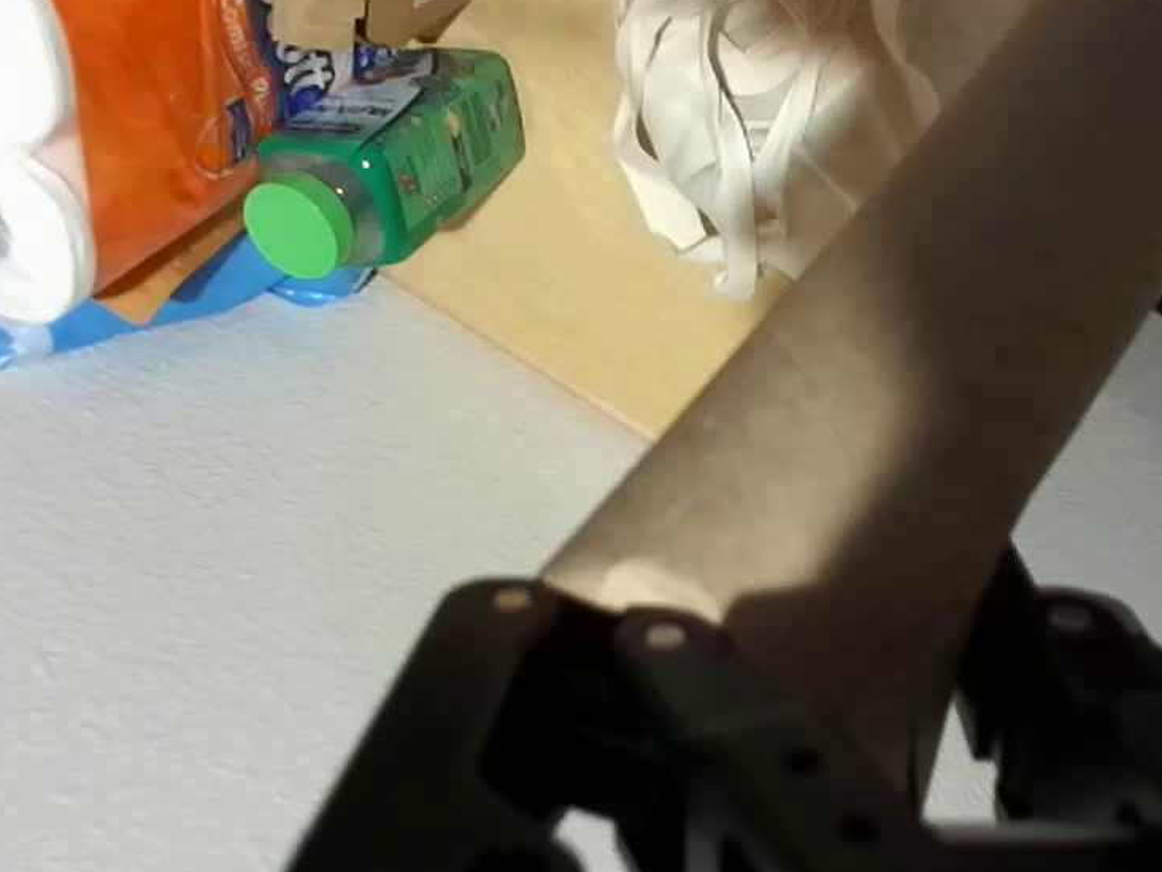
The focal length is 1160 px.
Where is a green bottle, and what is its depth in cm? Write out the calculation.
Position in the image: (404, 146)
Endpoints: (339, 90), (431, 234)
Apparent span = √((431 − 339)² + (234 − 90)²) = 171 px
Actual span ≈ 10.6 cm
Distance from the camera = focal length × actual span ÷ apparent span = 1160 × 10.6 ÷ 171 = 71.9 cm
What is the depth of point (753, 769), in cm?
9.7
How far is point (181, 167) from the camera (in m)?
0.615
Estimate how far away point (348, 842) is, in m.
0.091
